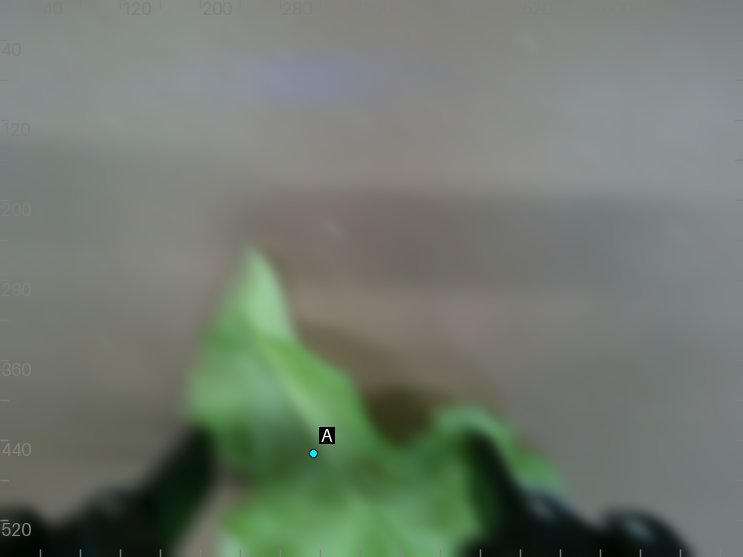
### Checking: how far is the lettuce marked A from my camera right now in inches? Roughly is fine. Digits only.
6

